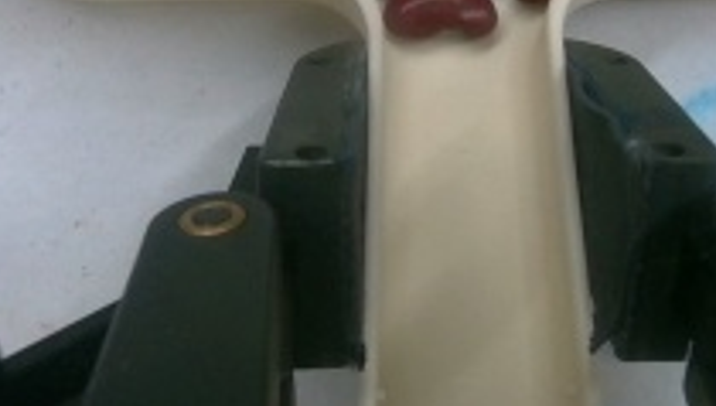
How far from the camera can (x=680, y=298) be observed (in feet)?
0.25

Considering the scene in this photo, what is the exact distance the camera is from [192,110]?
0.386 feet

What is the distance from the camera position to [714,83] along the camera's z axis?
0.11 metres

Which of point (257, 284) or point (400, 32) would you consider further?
point (400, 32)

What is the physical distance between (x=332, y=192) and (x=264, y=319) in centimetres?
1.8

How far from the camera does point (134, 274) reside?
0.219 feet

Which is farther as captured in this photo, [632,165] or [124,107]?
[124,107]

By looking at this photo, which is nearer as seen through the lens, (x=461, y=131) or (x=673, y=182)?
(x=673, y=182)

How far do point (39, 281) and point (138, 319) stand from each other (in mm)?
61

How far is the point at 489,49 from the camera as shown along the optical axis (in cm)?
10.6

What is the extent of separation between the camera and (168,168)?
11.6 cm

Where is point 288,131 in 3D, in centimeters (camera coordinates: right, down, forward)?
(-0.7, -0.8, 8.0)

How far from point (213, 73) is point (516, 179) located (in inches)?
2.02

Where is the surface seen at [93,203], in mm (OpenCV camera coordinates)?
(-40, 0, 116)

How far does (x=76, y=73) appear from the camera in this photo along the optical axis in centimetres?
12.1

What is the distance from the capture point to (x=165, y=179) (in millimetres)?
116

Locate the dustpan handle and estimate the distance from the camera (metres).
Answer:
[475,308], 0.098 metres
